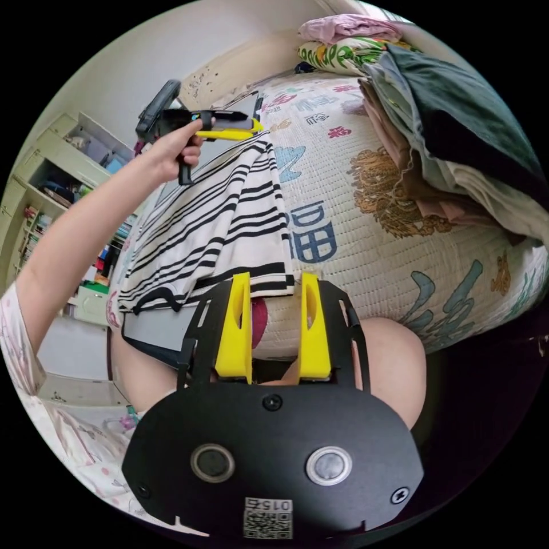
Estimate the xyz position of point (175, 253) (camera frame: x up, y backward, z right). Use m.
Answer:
(0.059, -0.380, -0.256)

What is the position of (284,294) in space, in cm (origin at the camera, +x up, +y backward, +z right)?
(-2.6, -23.4, 1.8)

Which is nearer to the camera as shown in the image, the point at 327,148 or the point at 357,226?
the point at 357,226

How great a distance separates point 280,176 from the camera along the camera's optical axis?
0.315 meters

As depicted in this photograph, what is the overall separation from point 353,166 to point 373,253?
18.4cm

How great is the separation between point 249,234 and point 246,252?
0.037 meters

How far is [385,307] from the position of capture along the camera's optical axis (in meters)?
0.185

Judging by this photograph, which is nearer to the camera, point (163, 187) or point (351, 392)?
point (351, 392)

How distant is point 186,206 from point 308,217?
384 mm

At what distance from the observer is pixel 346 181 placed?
240 mm

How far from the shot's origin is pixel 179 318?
0.297m

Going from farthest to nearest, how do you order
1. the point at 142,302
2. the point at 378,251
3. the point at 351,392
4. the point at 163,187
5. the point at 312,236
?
the point at 163,187
the point at 142,302
the point at 312,236
the point at 378,251
the point at 351,392

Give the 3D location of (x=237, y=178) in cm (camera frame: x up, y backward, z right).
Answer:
(22.3, -32.6, -8.0)

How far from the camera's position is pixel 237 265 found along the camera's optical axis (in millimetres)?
266

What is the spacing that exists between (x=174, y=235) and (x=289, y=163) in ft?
1.212

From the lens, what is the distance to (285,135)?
1.214 ft

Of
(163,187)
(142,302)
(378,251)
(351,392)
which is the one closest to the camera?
(351,392)

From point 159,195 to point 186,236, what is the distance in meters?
0.613

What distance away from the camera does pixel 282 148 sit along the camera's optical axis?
352 mm

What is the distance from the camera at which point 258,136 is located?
367 mm

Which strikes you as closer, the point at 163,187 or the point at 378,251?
the point at 378,251

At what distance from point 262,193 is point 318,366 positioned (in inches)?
12.98

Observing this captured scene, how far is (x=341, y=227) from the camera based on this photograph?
8.73 inches
